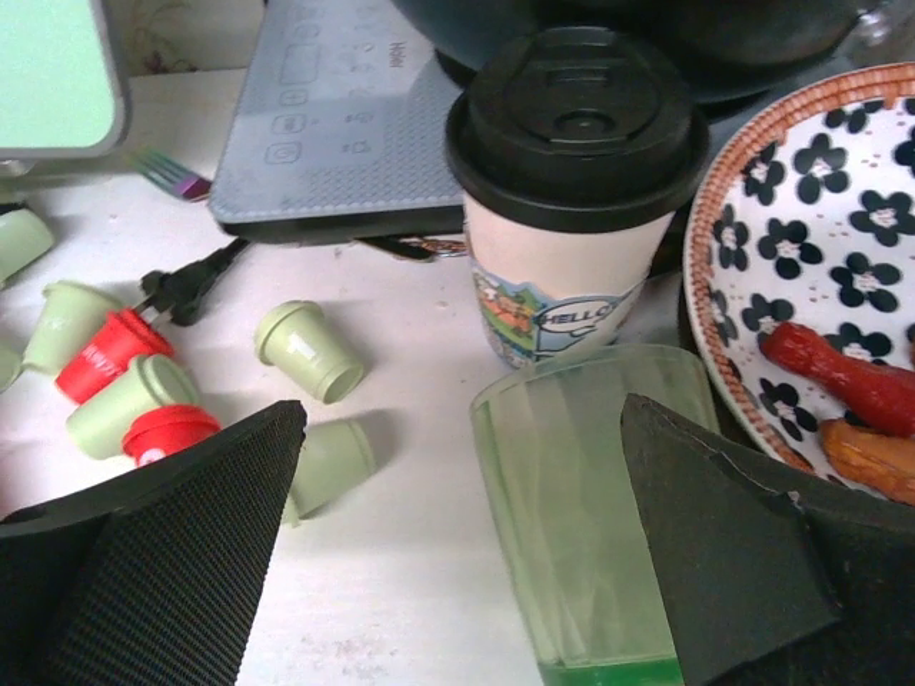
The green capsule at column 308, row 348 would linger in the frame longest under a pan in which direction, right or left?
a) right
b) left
b
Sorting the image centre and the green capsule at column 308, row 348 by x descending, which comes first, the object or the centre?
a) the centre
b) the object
a
